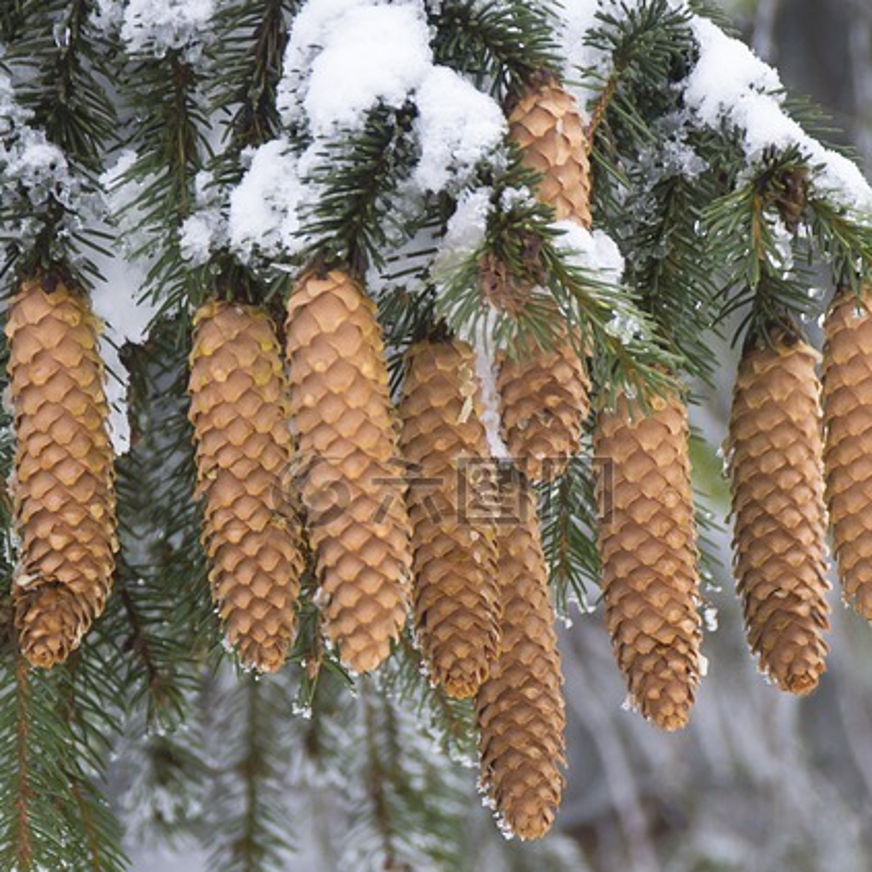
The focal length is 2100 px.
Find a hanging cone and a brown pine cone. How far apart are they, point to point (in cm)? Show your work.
Hanging cone: pixel (555, 359), depth ≈ 67.3 cm
Brown pine cone: pixel (347, 466), depth ≈ 65.6 cm
Offset across the image ≈ 7.4 cm
Depth offset = 67.3 - 65.6 = 1.7 cm
Distance = √(offset across the image² + depth offset²) = √(7.4² + 1.7²) = 7.6 cm
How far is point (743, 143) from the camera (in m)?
0.732
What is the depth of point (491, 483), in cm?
70.6
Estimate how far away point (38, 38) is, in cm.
77.7
